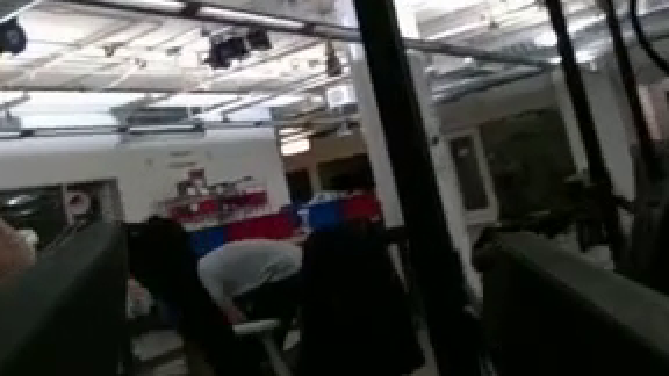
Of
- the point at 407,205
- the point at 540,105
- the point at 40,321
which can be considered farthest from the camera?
the point at 540,105

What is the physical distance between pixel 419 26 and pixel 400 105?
469.1 centimetres

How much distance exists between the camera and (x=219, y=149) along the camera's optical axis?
5665 mm

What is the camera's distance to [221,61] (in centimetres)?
547.8

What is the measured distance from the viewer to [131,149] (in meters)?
5.552

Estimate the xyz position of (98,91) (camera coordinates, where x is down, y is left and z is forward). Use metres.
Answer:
(-0.728, 1.786, 5.522)

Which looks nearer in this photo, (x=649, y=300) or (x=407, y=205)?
(x=649, y=300)

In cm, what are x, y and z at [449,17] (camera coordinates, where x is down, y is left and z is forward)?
(-120.9, -79.5, 538.9)

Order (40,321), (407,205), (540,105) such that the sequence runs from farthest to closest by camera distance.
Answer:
(540,105)
(407,205)
(40,321)

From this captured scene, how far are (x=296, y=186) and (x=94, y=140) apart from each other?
1.556 meters

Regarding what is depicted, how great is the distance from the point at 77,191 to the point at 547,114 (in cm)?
346.7

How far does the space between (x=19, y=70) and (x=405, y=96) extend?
512.3 cm

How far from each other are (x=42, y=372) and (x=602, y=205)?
219.6cm

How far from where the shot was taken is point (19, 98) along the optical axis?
17.489 ft

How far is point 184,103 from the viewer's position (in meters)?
5.642

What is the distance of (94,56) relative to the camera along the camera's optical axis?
542.5 cm

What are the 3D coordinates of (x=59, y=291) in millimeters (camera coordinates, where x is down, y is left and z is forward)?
(11, 29, 78)

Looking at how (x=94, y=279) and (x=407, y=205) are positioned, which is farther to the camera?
(x=407, y=205)

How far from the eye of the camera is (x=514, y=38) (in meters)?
5.598

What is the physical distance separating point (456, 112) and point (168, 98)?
2.158m

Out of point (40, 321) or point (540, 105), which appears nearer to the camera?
point (40, 321)

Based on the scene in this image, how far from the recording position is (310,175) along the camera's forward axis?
5.623m

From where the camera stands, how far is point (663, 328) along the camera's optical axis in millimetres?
78
